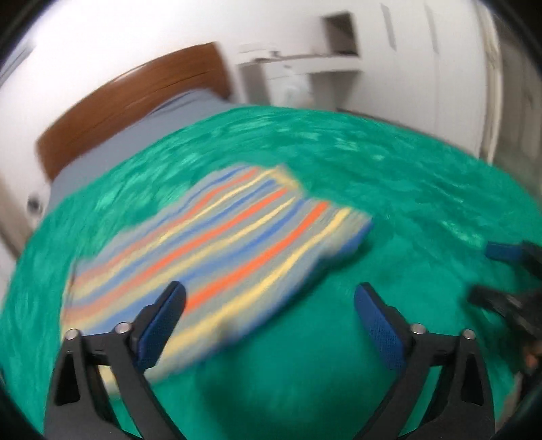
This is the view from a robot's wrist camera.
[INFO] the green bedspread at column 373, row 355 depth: 111 mm.
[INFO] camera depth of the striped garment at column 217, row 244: 212 mm.
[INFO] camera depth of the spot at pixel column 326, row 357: 119 mm.
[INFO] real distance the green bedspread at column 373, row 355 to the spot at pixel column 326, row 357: 34 mm.
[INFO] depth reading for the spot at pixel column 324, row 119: 458 mm.
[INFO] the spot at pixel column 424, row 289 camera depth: 136 mm.
